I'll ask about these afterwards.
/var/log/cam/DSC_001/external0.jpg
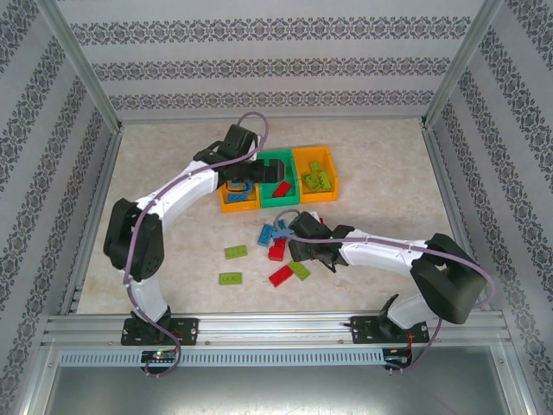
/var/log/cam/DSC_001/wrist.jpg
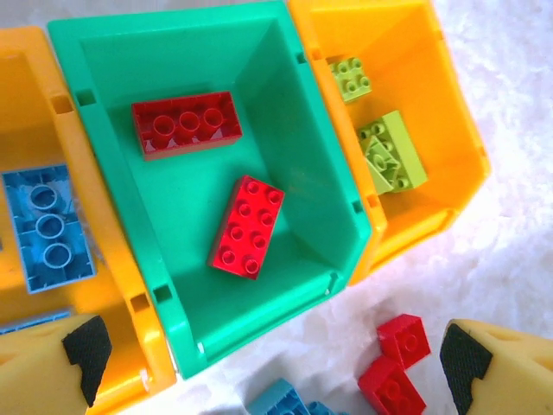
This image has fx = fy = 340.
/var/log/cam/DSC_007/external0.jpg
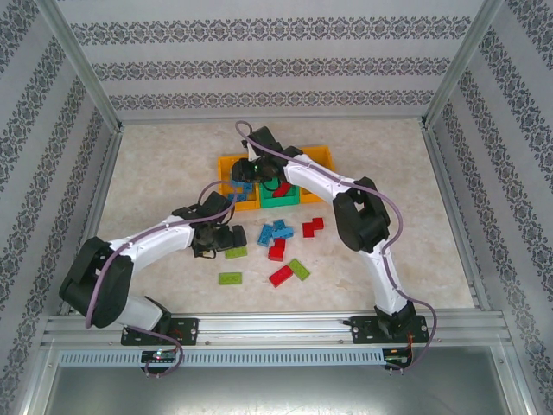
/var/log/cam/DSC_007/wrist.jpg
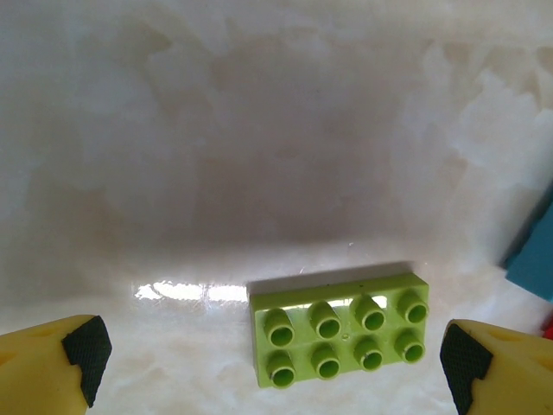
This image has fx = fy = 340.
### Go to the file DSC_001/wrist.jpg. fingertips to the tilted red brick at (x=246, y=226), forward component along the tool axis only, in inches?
5.0 in.

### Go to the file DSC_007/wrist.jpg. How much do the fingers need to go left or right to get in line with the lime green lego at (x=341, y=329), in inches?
0.9 in right, approximately.

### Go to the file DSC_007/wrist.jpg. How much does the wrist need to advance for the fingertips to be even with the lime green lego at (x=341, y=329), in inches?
About 0.5 in.

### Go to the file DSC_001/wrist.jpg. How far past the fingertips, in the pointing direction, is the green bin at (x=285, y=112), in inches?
Roughly 5.7 in ahead of the tips.

